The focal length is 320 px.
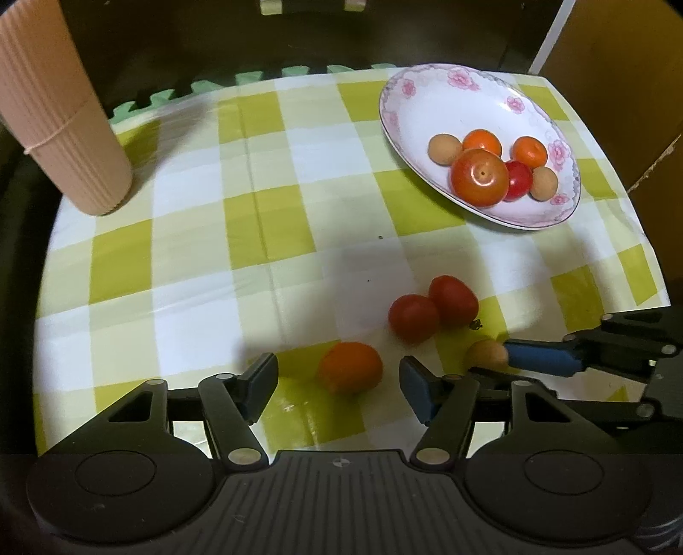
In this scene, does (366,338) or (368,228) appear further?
(368,228)

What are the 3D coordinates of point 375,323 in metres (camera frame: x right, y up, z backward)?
(0.021, -0.021, -0.189)

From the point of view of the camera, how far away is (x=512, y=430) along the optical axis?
6.4 cm

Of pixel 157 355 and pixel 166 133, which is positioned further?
pixel 166 133

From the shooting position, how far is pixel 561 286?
0.681ft

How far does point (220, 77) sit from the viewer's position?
249mm

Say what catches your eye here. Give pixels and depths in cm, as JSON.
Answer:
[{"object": "flowered plate", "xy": [427, 98], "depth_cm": 24.1}, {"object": "orange fruit", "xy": [351, 367], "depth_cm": 15.4}]

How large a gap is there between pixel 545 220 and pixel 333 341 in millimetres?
169

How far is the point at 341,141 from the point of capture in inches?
9.18

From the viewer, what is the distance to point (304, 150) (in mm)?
227

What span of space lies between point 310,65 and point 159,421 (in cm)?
32.3

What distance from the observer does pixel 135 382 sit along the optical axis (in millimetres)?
161

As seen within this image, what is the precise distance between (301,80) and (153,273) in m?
0.216

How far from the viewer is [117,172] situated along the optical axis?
0.589ft

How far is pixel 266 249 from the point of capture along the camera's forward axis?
0.651 ft

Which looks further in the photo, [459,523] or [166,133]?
[166,133]

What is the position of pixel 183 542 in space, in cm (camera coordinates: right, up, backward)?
(-2.5, -4.0, -3.4)

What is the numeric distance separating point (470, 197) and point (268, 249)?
0.135 metres
